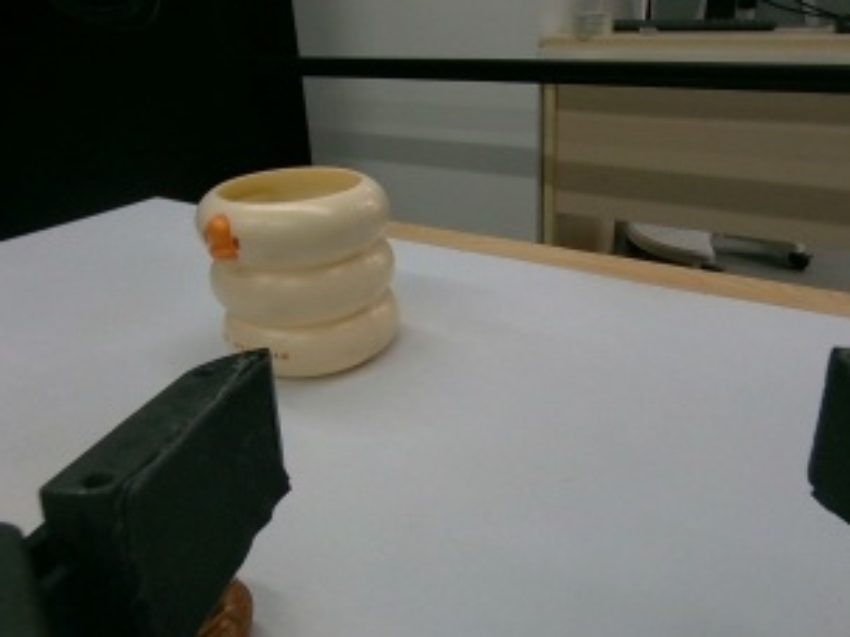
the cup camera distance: 31.3 cm
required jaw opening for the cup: 9.7 cm
